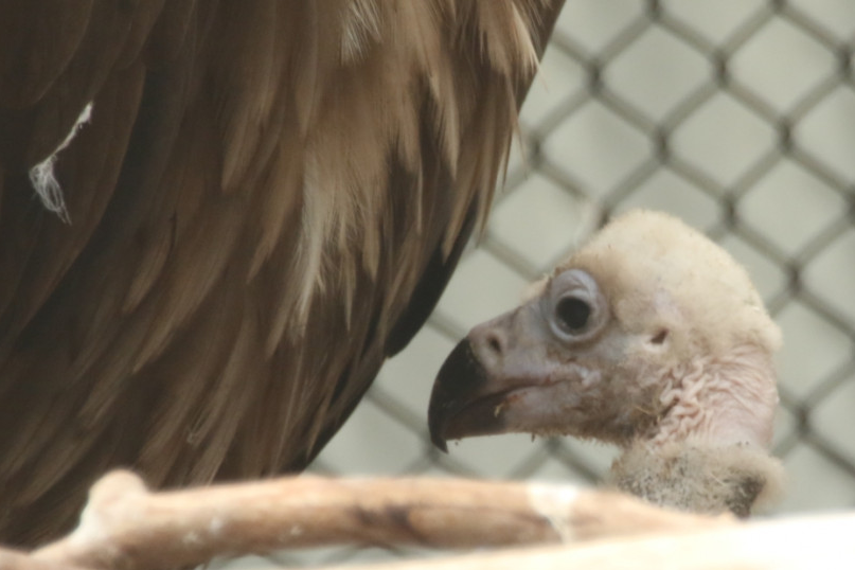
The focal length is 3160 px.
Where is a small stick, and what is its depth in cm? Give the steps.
Pixel: (340, 517)
Opposite edges: (42, 550), (723, 522)
Span in pixels = sqrt((723 - 42)^2 + (550 - 522)^2) = 682 px
Actual span ≈ 21.0 cm
Depth = focal length * actual span / span in pixels = 3160 * 21.0 / 682 = 97.3 cm
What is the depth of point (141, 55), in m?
1.441
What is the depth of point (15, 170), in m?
1.446
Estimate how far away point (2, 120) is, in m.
1.426
